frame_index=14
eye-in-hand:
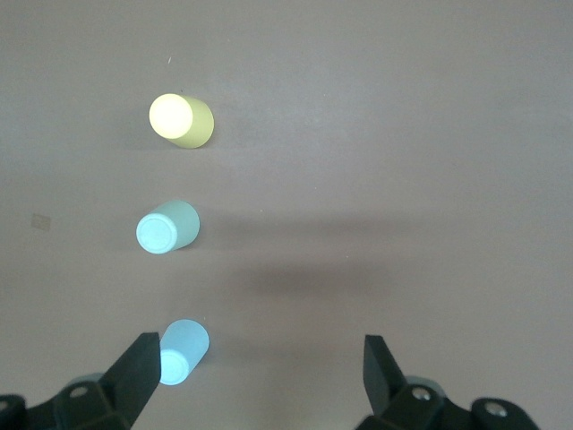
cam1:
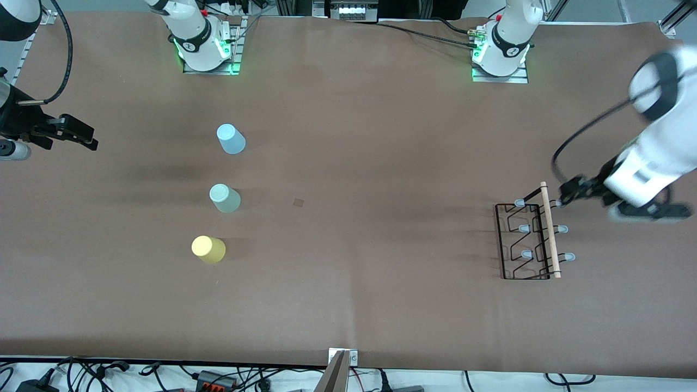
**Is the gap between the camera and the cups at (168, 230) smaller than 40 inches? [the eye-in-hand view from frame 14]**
Yes.

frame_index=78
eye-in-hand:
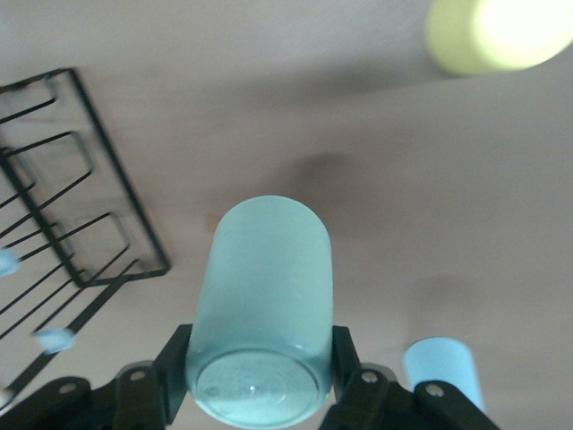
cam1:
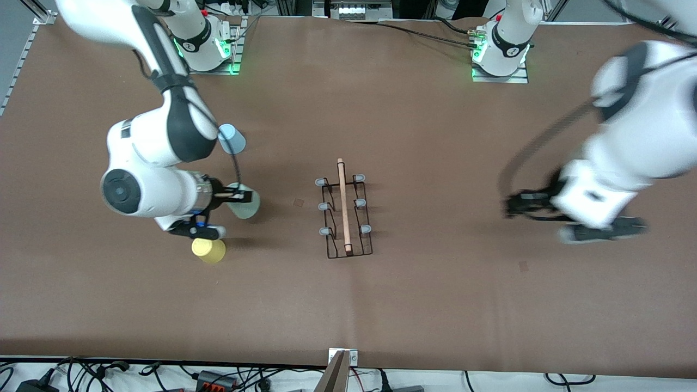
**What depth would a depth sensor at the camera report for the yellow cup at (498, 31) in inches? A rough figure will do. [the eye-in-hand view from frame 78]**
7 inches.

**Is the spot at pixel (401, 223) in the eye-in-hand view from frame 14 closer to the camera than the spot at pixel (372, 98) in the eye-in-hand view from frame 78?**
No.

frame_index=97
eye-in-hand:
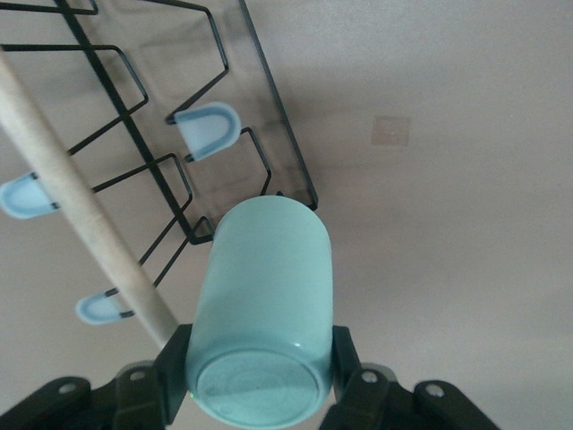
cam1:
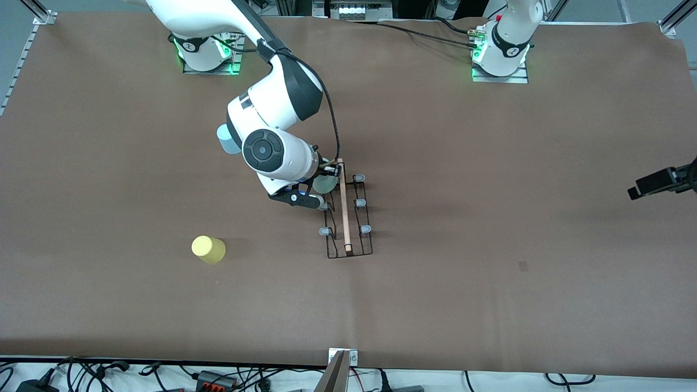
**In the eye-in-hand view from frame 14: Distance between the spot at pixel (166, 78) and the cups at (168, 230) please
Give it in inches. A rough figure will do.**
9 inches.

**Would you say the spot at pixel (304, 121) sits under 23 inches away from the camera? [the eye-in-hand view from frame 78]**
Yes.

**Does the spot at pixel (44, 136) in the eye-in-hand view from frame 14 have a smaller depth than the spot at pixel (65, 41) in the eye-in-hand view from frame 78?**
No.

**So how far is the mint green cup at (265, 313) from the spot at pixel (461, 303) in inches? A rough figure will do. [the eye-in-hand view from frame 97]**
12 inches.

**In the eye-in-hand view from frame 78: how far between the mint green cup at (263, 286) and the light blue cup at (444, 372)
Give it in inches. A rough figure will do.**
12 inches.

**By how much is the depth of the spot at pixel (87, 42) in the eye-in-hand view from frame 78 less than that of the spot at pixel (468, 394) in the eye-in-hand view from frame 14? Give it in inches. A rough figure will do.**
11 inches.

